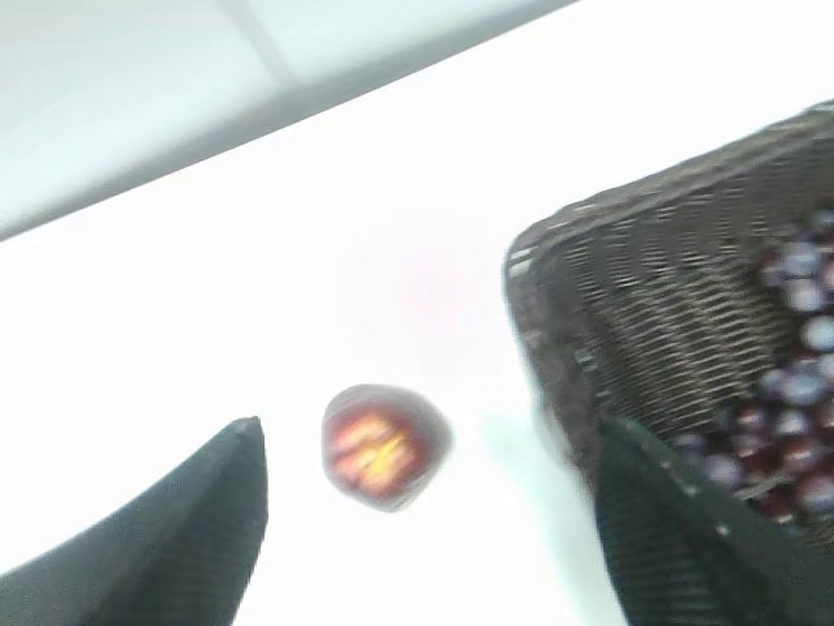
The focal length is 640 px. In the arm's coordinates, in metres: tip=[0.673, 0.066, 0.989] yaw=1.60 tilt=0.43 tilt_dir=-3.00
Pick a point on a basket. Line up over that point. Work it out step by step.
Basket: at (613, 326)
Where the gripper would land: (445, 372)
Gap right in the picture: about 0.093 m
Gap up in the picture: about 0.029 m
Picture right, in the arm's axes = (cos(yaw), sin(yaw)) = (cos(1.60), sin(1.60)) = (-0.029, 1.000)
Picture up, in the arm's axes = (-sin(yaw), cos(yaw)) = (-1.000, -0.029)
Move = gap right * picture right + gap up * picture up = 0.093 * (-0.029, 1.000) + 0.029 * (-1.000, -0.029) = (-0.032, 0.092) m
New position = tip + move = (0.673, 0.066) + (-0.032, 0.092) = (0.641, 0.158) m
Length of the move = sqrt((-0.032)^2 + 0.092^2) = 0.097 m
Lined up before moving (within 0.02 m)? 0.097 >= 0.02, so no
